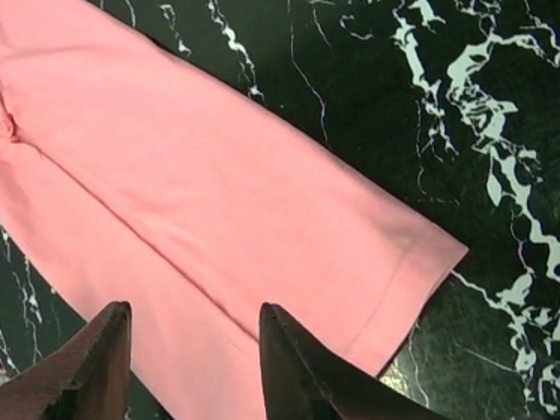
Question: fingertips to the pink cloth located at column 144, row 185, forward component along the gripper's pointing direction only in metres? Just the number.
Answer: 0.234

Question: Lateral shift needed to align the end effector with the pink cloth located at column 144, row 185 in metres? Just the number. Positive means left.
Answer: +0.039

